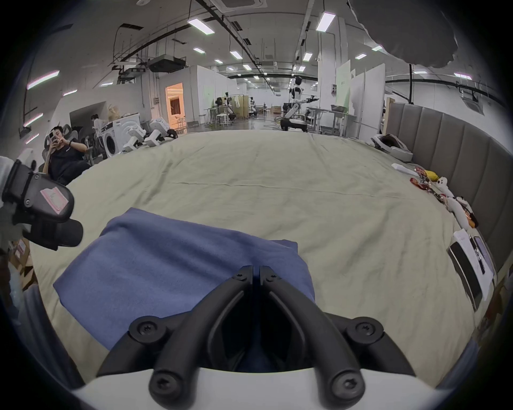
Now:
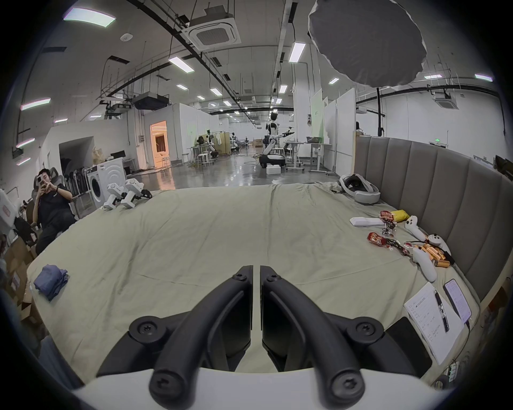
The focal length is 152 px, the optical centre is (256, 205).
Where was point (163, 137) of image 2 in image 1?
[179, 99]
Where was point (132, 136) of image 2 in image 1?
[147, 99]
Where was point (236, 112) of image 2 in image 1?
[256, 77]
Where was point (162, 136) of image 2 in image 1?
[177, 99]
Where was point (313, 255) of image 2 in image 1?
[371, 178]
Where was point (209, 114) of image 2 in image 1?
[227, 78]
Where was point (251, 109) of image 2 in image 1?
[272, 75]
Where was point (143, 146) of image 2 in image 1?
[158, 108]
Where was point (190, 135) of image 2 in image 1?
[207, 97]
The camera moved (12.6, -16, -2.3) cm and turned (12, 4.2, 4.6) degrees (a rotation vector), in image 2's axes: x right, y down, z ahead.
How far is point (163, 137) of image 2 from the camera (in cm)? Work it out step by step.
Same point in image 1: (179, 99)
Lens distortion: too large to triangulate
Depth ≈ 610.6 cm
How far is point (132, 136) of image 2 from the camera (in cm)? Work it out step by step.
Same point in image 1: (147, 99)
Lens distortion: too large to triangulate
Depth ≈ 513.3 cm
